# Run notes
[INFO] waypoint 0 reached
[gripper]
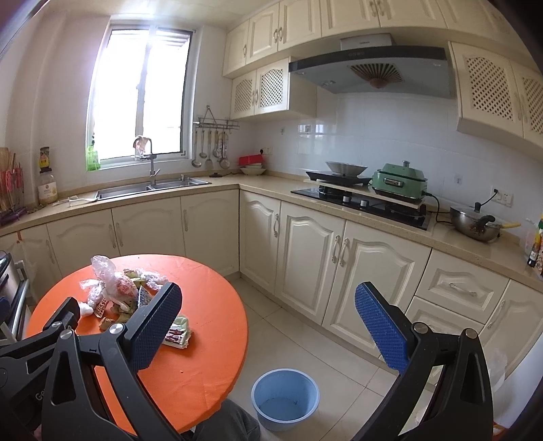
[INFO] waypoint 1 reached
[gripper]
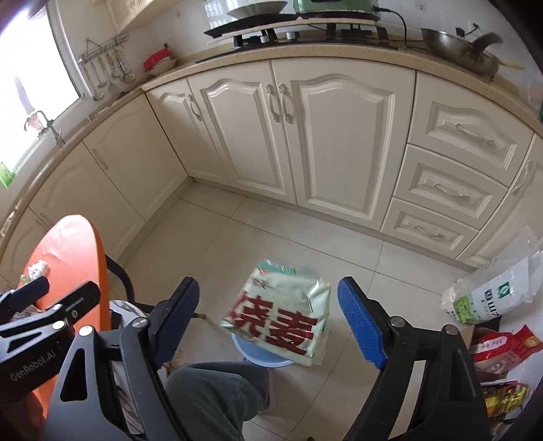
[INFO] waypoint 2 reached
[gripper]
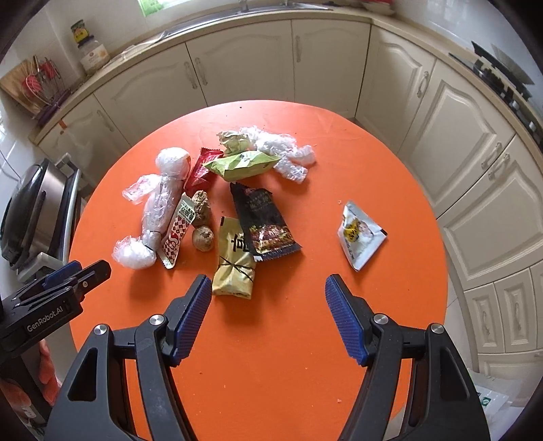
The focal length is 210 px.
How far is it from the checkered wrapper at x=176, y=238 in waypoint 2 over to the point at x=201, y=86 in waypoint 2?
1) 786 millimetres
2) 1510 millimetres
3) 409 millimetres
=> 1) 786 millimetres
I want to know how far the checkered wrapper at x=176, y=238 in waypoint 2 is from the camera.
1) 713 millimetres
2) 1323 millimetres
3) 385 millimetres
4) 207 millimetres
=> 4) 207 millimetres
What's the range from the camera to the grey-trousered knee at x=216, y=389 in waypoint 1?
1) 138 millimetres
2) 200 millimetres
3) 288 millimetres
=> 3) 288 millimetres
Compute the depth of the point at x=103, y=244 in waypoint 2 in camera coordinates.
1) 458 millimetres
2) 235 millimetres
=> 2) 235 millimetres
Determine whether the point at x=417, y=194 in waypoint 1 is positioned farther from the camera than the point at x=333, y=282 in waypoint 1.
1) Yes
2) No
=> 2) No
